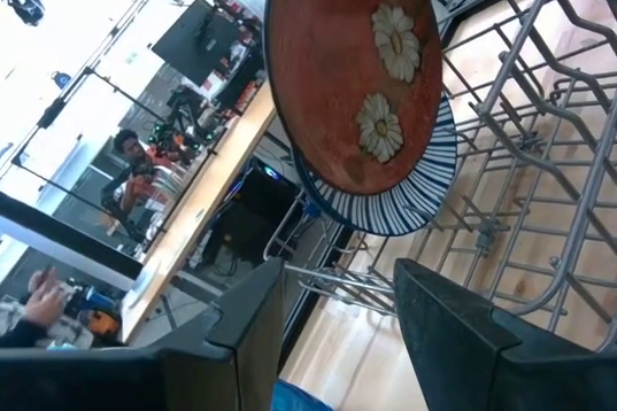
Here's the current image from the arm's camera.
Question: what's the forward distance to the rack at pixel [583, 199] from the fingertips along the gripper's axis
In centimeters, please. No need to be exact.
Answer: 7 cm

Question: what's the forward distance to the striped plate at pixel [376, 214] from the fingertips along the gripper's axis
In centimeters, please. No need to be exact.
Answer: 23 cm

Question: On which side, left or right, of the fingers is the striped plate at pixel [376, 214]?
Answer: Right

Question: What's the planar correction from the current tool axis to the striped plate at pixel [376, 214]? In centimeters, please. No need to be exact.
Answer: Right by 5 cm, then down by 7 cm

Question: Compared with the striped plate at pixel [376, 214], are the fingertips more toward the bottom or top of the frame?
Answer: Bottom

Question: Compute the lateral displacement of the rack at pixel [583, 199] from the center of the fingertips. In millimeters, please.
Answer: Right by 124 mm

